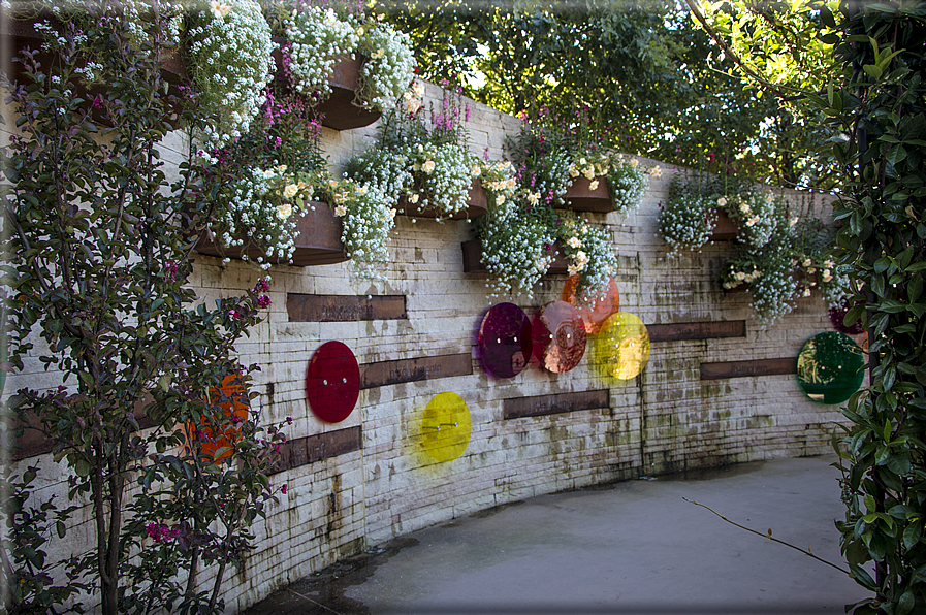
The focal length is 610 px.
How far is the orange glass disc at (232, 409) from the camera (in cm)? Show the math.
Edges: (241, 386), (202, 450)
Actual size: about 30.8 cm
Size in the image = sqrt((241 - 202)^2 + (450 - 386)^2) = 75 px
Depth = focal length * actual size / size in the image = 610 * 30.8 / 75 = 250.5 cm
